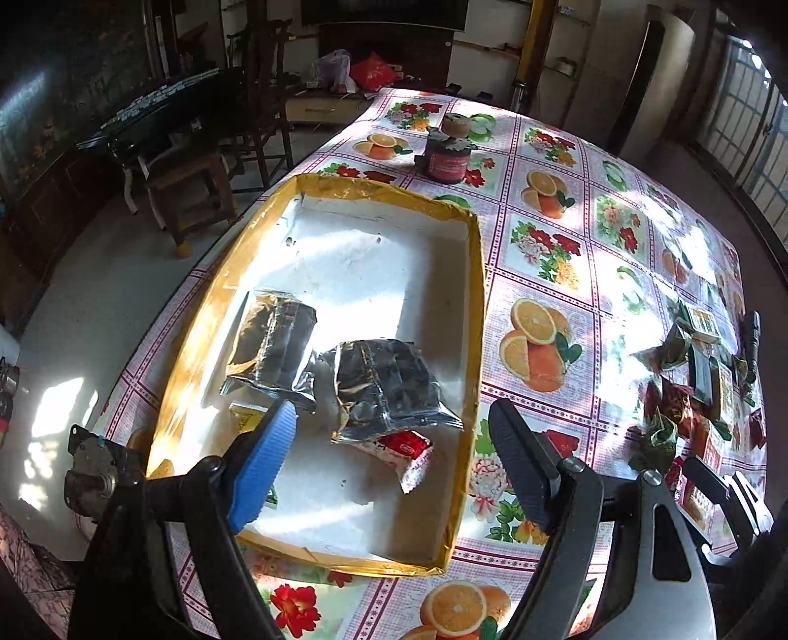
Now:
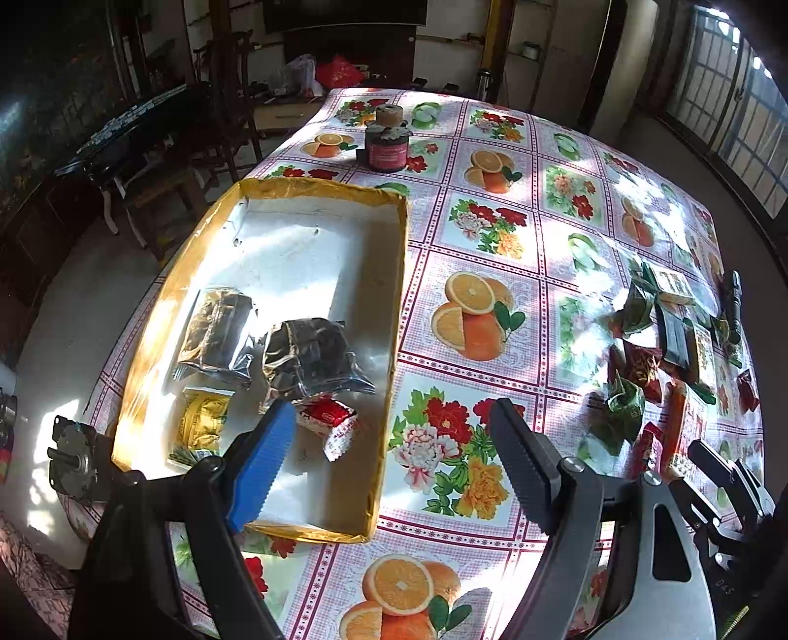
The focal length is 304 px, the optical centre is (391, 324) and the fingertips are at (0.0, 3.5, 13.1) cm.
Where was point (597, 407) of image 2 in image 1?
[635, 440]
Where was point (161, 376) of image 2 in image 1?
[201, 387]
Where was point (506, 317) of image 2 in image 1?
[565, 349]
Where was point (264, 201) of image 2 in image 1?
[322, 199]
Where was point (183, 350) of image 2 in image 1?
[233, 361]
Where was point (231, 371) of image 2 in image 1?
[293, 392]
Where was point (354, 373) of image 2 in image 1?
[441, 406]
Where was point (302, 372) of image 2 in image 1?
[386, 402]
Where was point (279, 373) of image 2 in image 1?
[359, 402]
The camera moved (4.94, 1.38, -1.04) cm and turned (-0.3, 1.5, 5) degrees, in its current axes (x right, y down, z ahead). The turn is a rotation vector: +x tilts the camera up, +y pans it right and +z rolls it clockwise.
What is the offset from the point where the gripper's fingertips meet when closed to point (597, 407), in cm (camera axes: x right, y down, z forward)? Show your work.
In image 1: (635, 440)
Lens distortion: too large to triangulate
Depth: about 20.7 cm
Right of the camera: about 17.5 cm
Down from the camera: about 7.0 cm
From the fingertips = (right, down, depth) - fingertips = (17.5, 7.0, 20.7) - (0.0, 3.5, 13.1) = (17.5, 3.5, 7.6) cm
Between the fingers? no
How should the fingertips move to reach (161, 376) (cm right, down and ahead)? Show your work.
In image 1: (201, 387)
Lens distortion: too large to triangulate
Depth: about 18.7 cm
Right of the camera: about -18.2 cm
Down from the camera: about 4.1 cm
From the fingertips = (right, down, depth) - fingertips = (-18.2, 4.1, 18.7) - (0.0, 3.5, 13.1) = (-18.2, 0.6, 5.6) cm
Between the fingers? no
